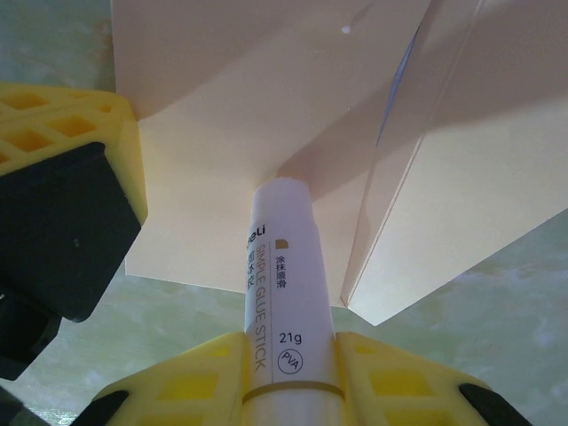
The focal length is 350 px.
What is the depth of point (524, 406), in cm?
23.3
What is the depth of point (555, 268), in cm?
16.4
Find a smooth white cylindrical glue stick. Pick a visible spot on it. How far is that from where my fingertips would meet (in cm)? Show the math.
Where the fingertips would meet: at (292, 349), depth ~ 9.3 cm
Smooth white cylindrical glue stick: at (293, 388), depth ~ 7.2 cm
Forward = object depth - fingertip depth = 7.2 - 9.3 = -2.1 cm
Right of the fingertips ~ 0.0 cm
Down from the fingertips ~ 0.0 cm
Total distance = sqrt(forward**2 + right**2 + down**2) = sqrt((-2.1)**2 + 0.0**2 + 0.0**2) = 2.1 cm
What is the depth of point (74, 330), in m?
0.19
